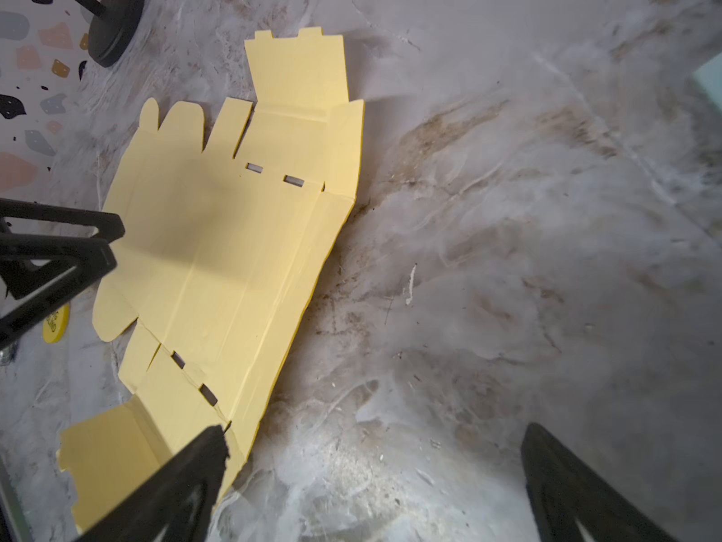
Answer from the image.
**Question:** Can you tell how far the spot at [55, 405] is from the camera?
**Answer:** approximately 326 mm

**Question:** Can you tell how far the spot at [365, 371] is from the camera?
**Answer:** approximately 155 mm

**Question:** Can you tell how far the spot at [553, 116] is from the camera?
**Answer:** approximately 130 mm

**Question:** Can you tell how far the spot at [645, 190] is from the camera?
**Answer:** approximately 109 mm

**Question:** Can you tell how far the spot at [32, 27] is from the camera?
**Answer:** approximately 482 mm

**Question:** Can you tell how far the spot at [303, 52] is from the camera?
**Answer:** approximately 192 mm

